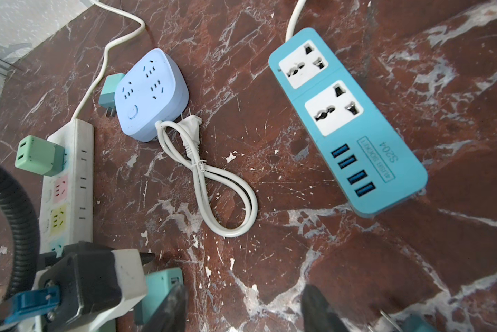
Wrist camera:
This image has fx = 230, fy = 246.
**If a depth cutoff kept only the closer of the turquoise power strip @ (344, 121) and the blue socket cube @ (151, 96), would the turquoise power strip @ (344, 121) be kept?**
Yes

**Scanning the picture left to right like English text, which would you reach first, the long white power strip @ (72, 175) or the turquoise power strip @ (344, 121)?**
The long white power strip

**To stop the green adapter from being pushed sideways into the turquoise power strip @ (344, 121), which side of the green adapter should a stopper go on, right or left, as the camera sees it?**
Right

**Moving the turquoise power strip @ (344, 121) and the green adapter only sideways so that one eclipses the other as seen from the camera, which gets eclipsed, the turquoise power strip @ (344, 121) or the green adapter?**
The green adapter

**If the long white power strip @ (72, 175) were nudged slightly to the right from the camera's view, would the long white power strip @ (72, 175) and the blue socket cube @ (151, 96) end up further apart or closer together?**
Closer together

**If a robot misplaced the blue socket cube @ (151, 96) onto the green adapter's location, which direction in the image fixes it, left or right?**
Right

